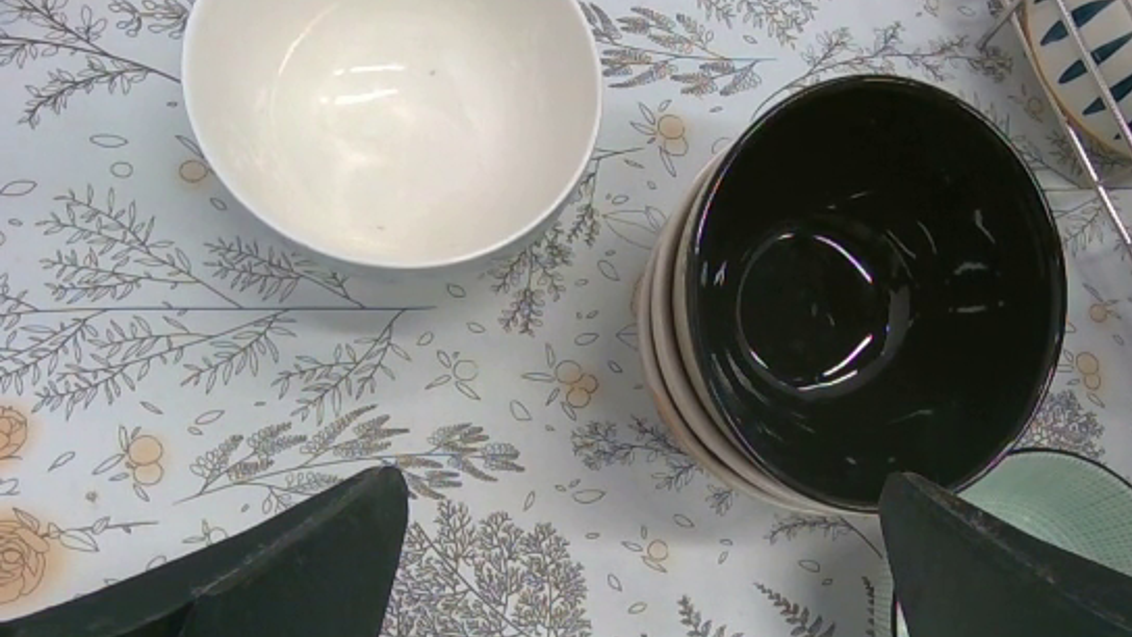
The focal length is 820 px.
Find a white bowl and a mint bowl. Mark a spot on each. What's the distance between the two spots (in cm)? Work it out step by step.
White bowl: at (390, 78), depth: about 27.8 cm
Mint bowl: at (1083, 521), depth: about 28.7 cm
Difference across the image: about 28.7 cm
Depth difference = 28.7 - 27.8 = 0.9 cm
Total distance = sqrt(difference across the image^2 + depth difference^2) = sqrt(28.7^2 + 0.9^2) = 28.7 cm
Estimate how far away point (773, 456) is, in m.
0.207
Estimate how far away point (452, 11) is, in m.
0.269
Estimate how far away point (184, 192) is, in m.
0.279
